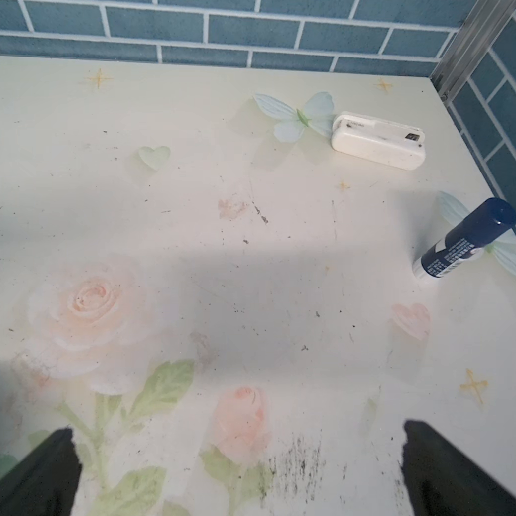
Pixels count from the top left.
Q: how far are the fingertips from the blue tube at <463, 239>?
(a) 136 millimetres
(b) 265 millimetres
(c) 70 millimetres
b

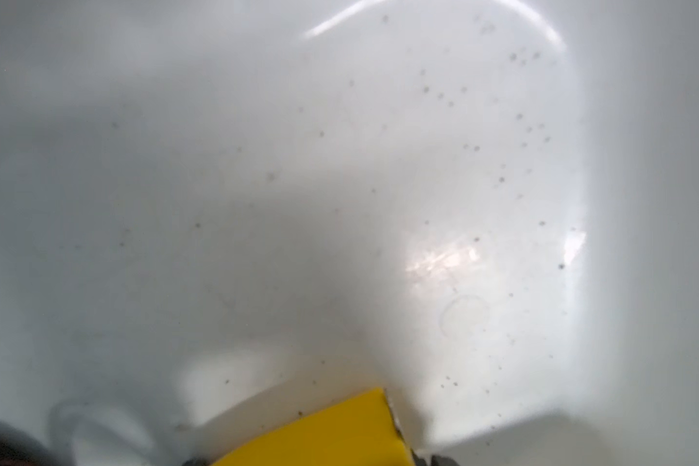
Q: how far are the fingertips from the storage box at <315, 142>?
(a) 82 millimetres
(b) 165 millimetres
a

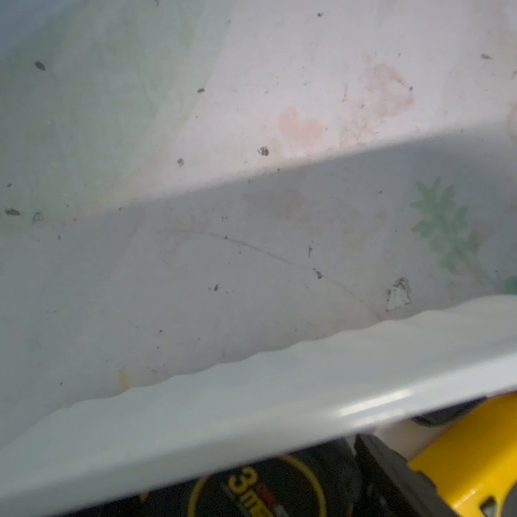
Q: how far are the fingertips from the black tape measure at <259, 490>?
19 millimetres.

